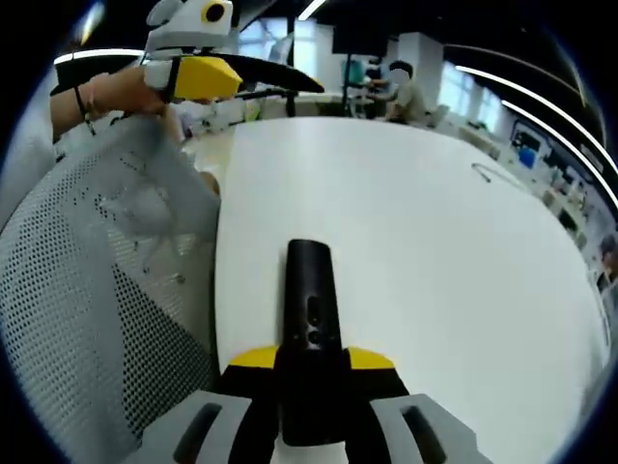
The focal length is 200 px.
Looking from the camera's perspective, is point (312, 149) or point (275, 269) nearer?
point (275, 269)

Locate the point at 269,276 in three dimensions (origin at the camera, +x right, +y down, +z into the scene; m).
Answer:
(-0.032, 0.024, 0.162)

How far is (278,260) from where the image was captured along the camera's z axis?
0.17 metres

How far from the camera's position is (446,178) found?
0.33 meters

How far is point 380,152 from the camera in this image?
1.254ft

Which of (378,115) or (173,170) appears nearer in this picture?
(173,170)

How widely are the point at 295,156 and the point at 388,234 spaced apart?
228mm

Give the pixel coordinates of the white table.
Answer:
(435, 251)

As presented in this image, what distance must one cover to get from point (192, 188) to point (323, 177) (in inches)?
6.99

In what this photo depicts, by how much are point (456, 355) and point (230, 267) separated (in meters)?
0.20

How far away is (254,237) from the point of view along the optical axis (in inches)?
7.58

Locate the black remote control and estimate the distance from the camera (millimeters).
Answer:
(310, 319), 113 millimeters

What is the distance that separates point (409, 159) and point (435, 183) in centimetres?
10.0

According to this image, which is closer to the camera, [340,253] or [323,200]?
[340,253]

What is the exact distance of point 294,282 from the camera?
13.1cm

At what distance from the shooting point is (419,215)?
0.752ft

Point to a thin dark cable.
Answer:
(489, 180)

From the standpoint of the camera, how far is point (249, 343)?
0.12 meters

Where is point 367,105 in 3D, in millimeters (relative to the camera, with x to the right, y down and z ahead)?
(623, -1534, 1750)

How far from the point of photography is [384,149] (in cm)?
39.9
